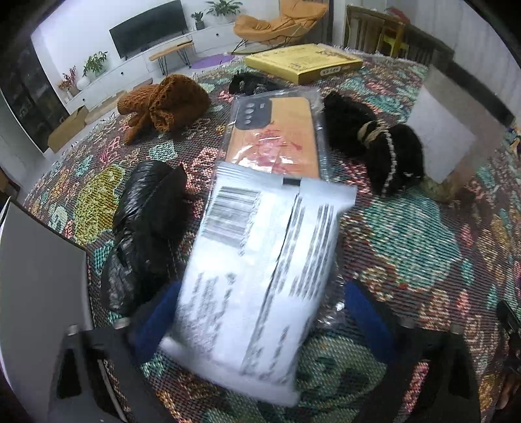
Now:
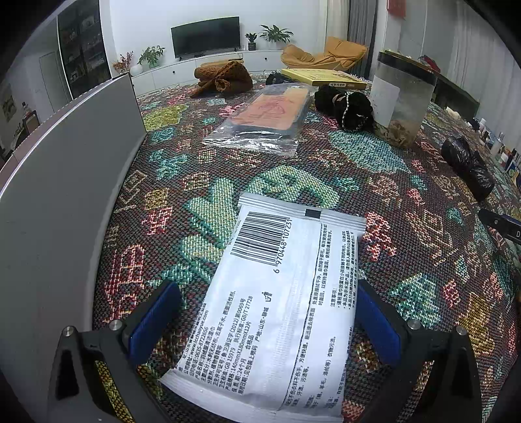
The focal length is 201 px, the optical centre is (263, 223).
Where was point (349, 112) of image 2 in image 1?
[396, 174]
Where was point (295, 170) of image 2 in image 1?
[331, 343]
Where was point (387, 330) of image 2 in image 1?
on the gripper
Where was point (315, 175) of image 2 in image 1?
[358, 341]
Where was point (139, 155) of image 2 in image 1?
[94, 310]
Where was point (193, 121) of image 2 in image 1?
hidden
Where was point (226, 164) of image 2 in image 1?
hidden
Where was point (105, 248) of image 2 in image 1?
out of view
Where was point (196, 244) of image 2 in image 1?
out of view
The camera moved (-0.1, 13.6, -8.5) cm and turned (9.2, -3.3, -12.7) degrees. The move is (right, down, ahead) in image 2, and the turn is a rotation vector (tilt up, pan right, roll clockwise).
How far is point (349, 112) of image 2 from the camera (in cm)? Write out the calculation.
Match in image 1: (396, 174)
Lens distortion: too large to triangulate
Depth ≈ 19.5 cm
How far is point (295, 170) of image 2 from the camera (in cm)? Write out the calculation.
Match in image 1: (331, 343)
Lens distortion: too large to triangulate
Depth ≈ 16.6 cm
